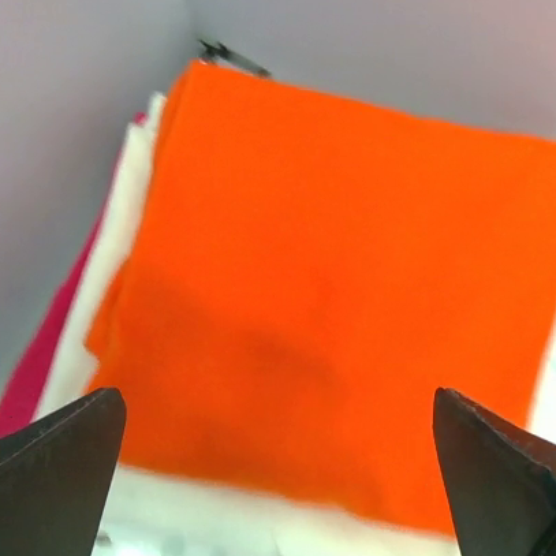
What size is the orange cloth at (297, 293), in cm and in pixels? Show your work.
Real size ~ 20.8 cm
Edges: (132, 257), (544, 348)
Apparent size = sqrt((544 - 132)**2 + (348 - 257)**2) = 422 px
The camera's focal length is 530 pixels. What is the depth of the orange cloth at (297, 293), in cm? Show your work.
Depth = focal length * real size / apparent size = 530 * 20.8 / 422 = 26.1 cm
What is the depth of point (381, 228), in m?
0.27
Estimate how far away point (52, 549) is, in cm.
10.5
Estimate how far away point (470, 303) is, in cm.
26.2
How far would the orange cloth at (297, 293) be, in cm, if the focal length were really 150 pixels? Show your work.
Depth = focal length * real size / apparent size = 150 * 20.8 / 422 = 7.4 cm
